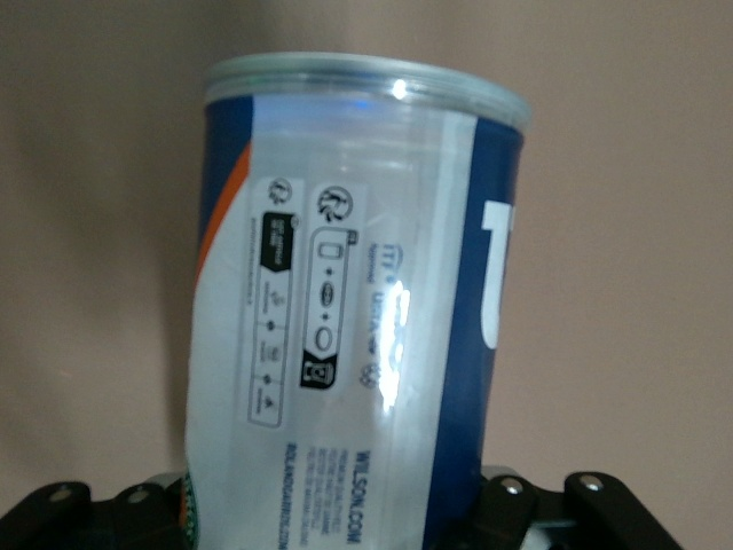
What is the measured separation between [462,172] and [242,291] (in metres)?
0.050

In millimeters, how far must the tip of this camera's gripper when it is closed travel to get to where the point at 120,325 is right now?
119

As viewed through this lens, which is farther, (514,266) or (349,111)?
(514,266)

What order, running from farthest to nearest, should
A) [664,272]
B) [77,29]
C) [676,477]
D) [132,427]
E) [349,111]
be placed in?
1. [676,477]
2. [664,272]
3. [132,427]
4. [77,29]
5. [349,111]

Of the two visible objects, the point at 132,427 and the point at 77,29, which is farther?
the point at 132,427

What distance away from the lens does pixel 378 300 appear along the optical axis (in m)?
0.086

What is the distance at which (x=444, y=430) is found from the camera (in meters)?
0.092

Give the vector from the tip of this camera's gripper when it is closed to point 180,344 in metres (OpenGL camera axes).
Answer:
(-0.080, 0.027, -0.049)

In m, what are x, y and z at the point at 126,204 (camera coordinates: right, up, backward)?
(-0.110, 0.033, -0.200)

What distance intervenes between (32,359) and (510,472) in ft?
0.679

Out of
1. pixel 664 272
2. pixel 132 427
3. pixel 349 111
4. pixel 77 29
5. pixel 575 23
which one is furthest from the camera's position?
pixel 664 272

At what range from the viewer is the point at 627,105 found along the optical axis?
25.8 centimetres

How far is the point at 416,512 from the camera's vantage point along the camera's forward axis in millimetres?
89

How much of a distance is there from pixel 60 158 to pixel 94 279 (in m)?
0.054

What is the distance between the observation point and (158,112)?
0.199 metres

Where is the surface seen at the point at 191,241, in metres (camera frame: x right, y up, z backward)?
(-0.084, 0.017, -0.210)

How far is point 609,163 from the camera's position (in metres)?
0.260

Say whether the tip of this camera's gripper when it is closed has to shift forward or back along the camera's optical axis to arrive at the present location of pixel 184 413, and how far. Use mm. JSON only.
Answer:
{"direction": "forward", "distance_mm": 54}

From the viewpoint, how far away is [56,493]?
0.100 m

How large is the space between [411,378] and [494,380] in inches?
7.36

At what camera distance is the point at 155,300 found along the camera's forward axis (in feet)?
0.682

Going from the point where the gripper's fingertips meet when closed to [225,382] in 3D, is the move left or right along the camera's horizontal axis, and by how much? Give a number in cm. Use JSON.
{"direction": "left", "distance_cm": 1.9}

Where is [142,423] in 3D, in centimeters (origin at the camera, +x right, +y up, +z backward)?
(-11.0, -7.1, -21.4)

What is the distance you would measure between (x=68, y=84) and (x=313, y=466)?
198 mm

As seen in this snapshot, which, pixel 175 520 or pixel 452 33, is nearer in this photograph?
pixel 175 520

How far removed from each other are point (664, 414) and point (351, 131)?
1.042 feet

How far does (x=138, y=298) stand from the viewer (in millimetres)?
206
